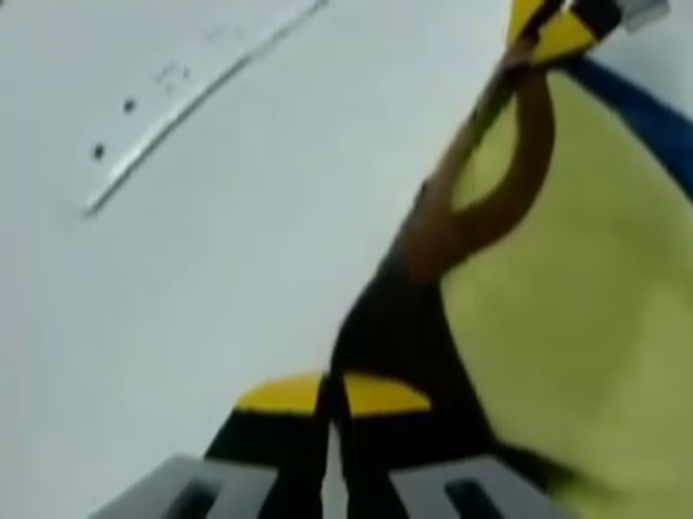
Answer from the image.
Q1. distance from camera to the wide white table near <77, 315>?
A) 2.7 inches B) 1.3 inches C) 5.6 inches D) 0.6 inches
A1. C)

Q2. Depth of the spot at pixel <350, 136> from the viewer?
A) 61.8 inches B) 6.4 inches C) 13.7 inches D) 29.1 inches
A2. B)

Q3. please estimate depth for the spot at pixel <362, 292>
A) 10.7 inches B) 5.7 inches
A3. B)

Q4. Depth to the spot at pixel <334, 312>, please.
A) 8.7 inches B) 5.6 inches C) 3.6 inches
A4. B)

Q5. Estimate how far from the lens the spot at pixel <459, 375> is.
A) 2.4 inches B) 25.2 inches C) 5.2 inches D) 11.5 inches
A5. C)

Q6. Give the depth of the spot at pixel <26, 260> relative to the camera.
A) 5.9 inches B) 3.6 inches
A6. A)

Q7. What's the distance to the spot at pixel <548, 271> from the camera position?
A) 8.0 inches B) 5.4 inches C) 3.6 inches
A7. B)

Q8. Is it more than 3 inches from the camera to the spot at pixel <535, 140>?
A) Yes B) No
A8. A)

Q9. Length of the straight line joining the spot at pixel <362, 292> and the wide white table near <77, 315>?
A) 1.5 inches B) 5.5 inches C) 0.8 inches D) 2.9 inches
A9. B)

